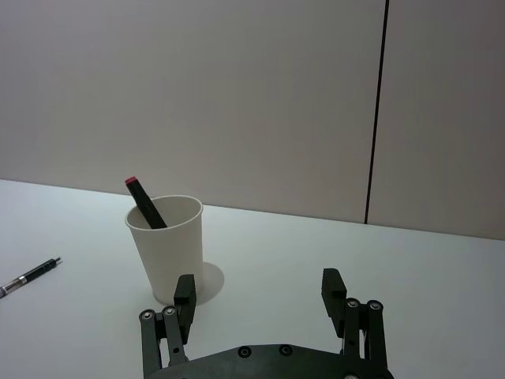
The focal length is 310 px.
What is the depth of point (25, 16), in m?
0.584
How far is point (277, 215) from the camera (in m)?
0.574
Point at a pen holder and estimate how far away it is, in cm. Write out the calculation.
Location: (170, 253)
Opposite edges: (138, 251), (202, 248)
Size in pixels = √((202 − 138)² + (251 − 248)²) = 64 px
Physical size ≈ 7.2 cm
Depth = focal length × physical size / size in pixels = 310 × 7.2 / 64 = 34.9 cm
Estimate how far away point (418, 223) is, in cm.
49.9
